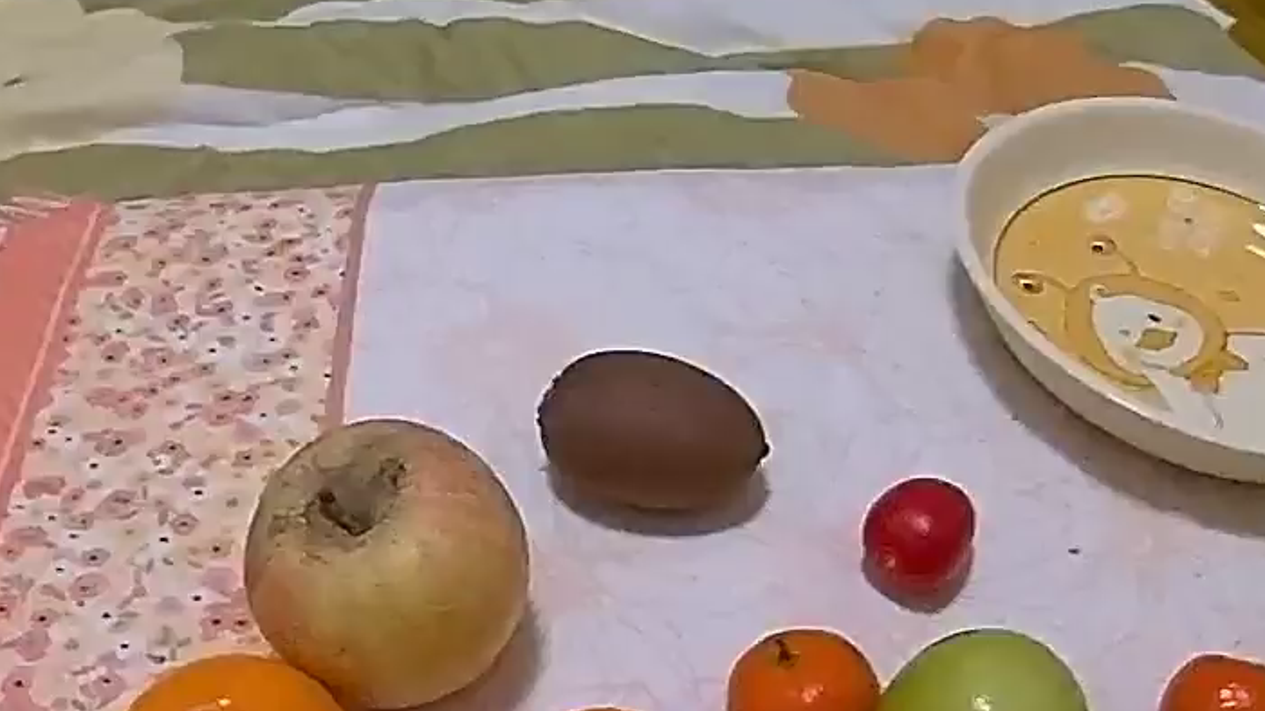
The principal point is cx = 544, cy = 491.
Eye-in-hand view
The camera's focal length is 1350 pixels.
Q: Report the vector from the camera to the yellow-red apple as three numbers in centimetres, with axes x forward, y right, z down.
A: 31.6, -3.1, 1.1
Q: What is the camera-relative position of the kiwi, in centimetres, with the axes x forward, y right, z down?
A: 37.8, 3.7, -2.4
